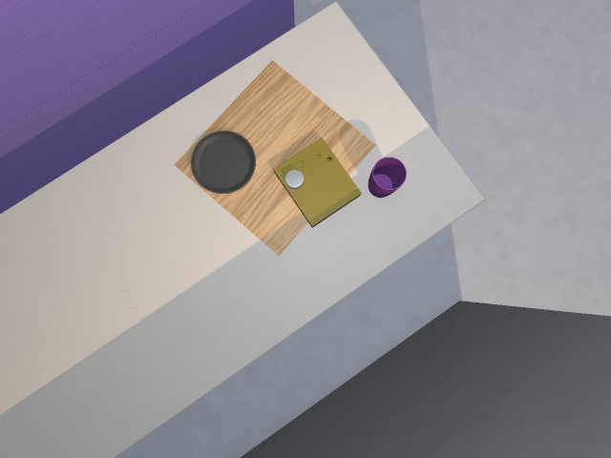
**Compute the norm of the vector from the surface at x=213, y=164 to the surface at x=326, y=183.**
24.1 centimetres.

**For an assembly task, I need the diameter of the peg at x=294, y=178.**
3.6 centimetres.

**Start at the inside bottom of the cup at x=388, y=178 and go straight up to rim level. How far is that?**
9.6 centimetres.

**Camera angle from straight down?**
7 deg.

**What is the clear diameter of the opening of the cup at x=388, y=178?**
6.0 centimetres.

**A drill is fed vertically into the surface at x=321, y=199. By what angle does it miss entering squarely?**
0 deg.

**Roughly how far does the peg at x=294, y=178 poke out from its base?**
1.5 centimetres.

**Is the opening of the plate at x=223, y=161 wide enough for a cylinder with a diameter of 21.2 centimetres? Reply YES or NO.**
NO.

